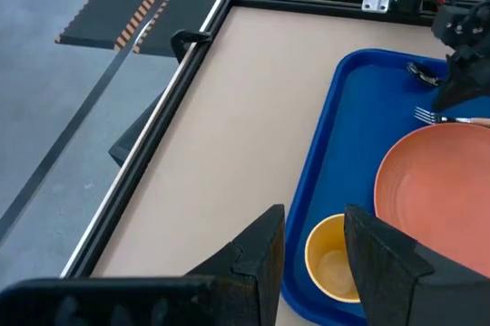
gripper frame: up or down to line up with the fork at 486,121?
Down.
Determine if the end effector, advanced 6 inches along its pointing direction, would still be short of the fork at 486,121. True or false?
True.
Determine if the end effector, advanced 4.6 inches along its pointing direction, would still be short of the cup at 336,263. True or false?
True.
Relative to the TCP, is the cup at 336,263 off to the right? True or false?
True.
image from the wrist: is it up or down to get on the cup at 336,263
Down.
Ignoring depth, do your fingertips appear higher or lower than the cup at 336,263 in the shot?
Higher.
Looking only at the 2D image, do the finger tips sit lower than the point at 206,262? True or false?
False.
